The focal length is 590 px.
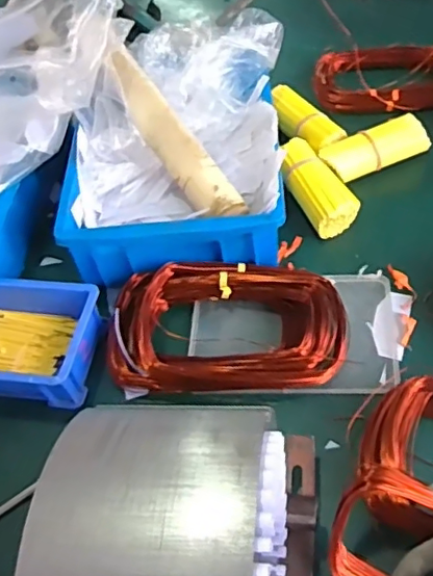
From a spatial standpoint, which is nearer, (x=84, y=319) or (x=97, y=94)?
(x=84, y=319)

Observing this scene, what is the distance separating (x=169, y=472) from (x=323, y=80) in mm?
594

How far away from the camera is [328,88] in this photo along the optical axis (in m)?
0.730

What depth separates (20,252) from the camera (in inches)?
23.95

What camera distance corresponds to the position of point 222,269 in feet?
1.756

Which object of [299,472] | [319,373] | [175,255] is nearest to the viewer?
[299,472]

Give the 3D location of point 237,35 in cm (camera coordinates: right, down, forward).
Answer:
(2.4, -26.8, 61.9)

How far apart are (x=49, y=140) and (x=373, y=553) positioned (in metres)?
0.464

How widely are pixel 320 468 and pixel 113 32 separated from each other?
1.516ft

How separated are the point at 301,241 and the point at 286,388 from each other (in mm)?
164

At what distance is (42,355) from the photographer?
21.10 inches

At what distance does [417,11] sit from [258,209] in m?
0.525

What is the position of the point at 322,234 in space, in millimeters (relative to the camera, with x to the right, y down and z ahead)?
(106, -54, 576)

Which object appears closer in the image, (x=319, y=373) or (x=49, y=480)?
(x=49, y=480)

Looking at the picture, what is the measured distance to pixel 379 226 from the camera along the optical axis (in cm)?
59.9

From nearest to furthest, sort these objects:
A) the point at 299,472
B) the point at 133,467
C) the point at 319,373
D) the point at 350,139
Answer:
the point at 133,467 < the point at 299,472 < the point at 319,373 < the point at 350,139

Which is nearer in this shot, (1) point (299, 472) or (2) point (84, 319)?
(1) point (299, 472)

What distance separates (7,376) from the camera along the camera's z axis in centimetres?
49.0

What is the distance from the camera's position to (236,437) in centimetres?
27.7

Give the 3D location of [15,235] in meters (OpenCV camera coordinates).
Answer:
(-0.194, -0.052, 0.592)

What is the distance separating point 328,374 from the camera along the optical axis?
0.492 meters

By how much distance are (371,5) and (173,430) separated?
780mm

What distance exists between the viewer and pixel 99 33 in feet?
1.913
